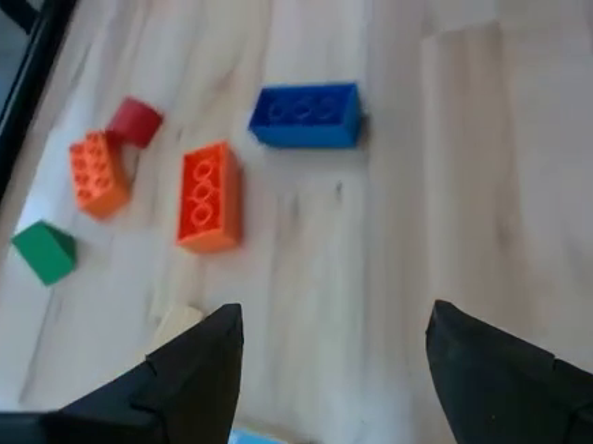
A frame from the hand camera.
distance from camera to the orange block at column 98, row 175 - 31.6 cm
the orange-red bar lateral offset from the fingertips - left 6.0 cm
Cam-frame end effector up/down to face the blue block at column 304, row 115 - up
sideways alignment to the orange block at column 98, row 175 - left 15.0 cm
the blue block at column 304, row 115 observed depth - 26.0 cm
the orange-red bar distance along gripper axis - 16.1 cm
